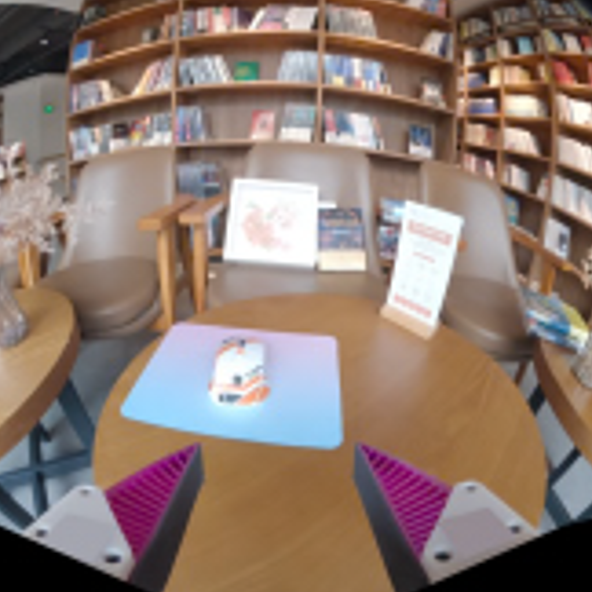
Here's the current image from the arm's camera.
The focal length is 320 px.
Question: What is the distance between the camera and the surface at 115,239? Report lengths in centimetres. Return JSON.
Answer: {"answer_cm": 103.3}

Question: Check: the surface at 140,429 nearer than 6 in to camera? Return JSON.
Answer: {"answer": false}

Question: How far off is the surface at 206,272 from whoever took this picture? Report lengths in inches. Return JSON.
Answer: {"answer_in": 36.5}

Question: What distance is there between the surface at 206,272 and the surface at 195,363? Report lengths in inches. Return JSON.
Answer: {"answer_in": 21.6}

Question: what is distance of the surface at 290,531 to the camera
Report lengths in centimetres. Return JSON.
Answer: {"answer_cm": 22.6}

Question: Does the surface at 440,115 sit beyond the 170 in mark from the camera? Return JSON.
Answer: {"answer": false}

